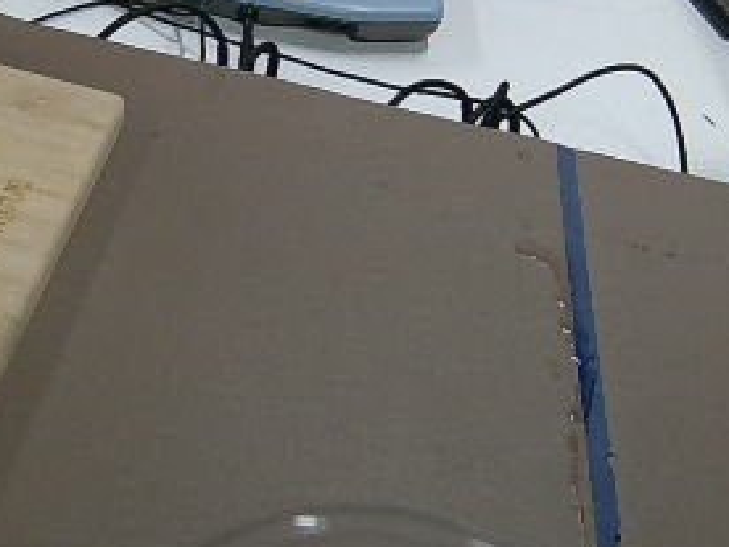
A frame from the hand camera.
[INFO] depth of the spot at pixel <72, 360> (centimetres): 48
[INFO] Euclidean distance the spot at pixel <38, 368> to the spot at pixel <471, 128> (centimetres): 30
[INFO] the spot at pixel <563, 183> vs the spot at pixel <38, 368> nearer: spot at pixel <38, 368>
